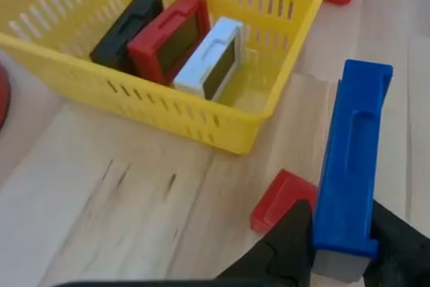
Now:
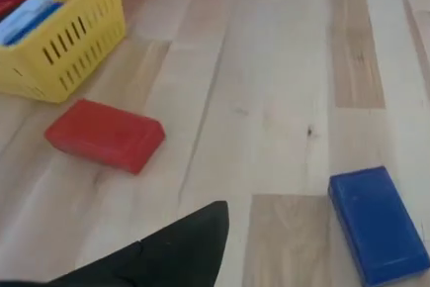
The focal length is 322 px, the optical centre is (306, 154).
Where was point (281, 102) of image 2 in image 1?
out of view
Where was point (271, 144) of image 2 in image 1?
out of view
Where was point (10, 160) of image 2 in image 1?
[197, 233]
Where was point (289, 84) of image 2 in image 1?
out of view
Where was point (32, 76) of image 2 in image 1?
[243, 140]
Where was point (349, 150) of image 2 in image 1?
out of view
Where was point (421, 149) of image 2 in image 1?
out of view
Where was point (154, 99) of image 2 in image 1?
hidden
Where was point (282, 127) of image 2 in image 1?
out of view
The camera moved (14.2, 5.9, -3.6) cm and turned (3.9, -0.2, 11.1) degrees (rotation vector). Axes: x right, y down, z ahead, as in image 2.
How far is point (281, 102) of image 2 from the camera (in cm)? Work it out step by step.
Match in image 1: out of view, so can't triangulate
Estimated depth: about 24.0 cm
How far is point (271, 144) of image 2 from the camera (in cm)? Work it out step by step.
Match in image 1: out of view, so can't triangulate
Estimated depth: about 21.6 cm
